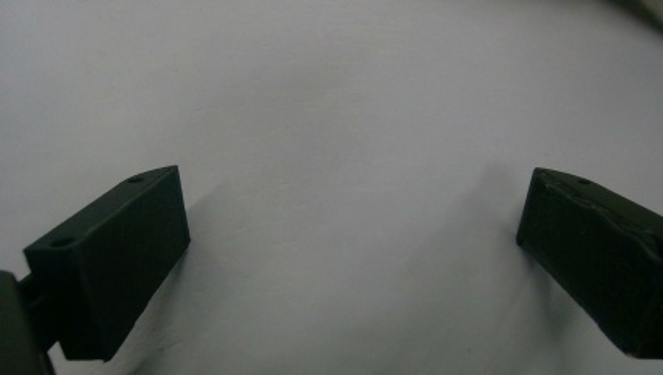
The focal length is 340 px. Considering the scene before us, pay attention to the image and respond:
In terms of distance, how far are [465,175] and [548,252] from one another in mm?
36

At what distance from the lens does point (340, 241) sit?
0.323 feet

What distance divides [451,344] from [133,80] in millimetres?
133

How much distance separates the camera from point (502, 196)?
105 mm

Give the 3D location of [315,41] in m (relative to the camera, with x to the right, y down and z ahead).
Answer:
(-0.006, -0.056, 0.129)

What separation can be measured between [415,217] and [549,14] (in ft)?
0.35

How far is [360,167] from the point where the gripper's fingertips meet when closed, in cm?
0.5

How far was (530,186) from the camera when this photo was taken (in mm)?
81

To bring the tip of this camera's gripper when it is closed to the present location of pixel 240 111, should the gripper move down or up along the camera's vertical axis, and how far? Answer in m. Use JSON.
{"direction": "up", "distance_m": 0.021}

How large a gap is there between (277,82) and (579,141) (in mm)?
106

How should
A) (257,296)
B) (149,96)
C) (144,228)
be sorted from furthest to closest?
(149,96), (257,296), (144,228)

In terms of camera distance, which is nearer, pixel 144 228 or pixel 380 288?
pixel 144 228

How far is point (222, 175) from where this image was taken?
0.11 m

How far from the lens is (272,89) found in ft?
0.39

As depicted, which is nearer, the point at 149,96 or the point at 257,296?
the point at 257,296

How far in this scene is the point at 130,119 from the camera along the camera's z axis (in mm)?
113

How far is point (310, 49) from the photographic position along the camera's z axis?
0.13 meters

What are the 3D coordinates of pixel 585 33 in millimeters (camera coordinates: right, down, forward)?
(100, -61, 132)

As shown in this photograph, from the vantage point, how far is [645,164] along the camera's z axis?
0.11 m

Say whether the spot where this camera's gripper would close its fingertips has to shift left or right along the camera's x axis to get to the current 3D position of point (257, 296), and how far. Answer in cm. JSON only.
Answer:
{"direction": "left", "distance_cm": 2.5}

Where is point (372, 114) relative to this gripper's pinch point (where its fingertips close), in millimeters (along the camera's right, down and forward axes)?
(9, -20, 9)

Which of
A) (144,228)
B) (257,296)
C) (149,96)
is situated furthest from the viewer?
(149,96)

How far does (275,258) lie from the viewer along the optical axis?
0.10m

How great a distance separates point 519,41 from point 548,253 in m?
0.09

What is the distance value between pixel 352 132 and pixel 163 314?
7.7cm

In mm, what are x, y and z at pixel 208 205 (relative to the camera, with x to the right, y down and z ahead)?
(-37, 5, 102)

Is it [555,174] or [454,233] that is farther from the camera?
[454,233]
